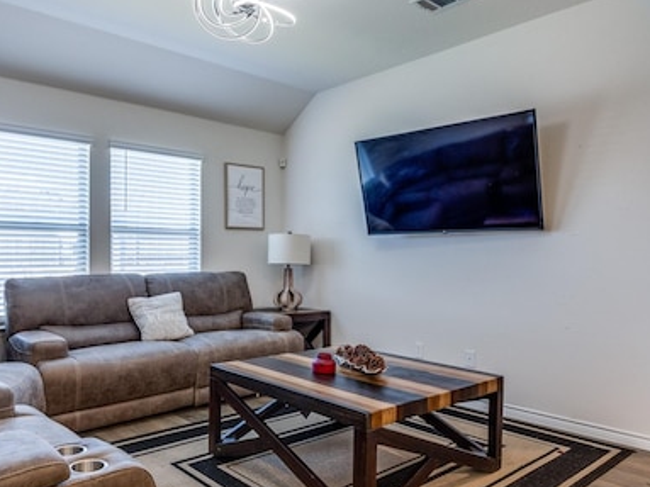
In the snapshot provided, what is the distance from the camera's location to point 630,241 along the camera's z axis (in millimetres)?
3341

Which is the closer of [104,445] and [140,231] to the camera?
[104,445]

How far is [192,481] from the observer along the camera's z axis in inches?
99.0

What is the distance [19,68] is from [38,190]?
2.88 feet

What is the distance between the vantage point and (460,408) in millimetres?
3906

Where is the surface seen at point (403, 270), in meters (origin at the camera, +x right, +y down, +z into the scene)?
(0.62, 0.23, 4.43)

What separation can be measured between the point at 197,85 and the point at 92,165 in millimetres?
1107

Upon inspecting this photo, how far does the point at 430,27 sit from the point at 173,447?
126 inches

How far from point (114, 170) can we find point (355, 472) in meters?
3.24

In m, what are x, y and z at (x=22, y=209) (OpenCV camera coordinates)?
(-2.27, -0.26, 3.75)

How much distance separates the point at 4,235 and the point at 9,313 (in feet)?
2.08

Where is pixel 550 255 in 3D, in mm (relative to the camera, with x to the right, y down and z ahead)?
(1452, 83, 3647)

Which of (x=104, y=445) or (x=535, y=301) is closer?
(x=104, y=445)

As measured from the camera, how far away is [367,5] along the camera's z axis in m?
3.40

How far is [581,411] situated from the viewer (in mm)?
3482

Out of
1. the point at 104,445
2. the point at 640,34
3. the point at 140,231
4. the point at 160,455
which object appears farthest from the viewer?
the point at 140,231

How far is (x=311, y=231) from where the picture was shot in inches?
205

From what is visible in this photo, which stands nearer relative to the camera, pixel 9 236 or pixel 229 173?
pixel 9 236

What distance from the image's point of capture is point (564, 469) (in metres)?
2.90

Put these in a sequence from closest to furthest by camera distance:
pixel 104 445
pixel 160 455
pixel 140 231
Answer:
1. pixel 104 445
2. pixel 160 455
3. pixel 140 231

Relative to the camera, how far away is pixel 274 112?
518cm

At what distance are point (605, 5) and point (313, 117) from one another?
8.32ft

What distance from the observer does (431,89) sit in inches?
168
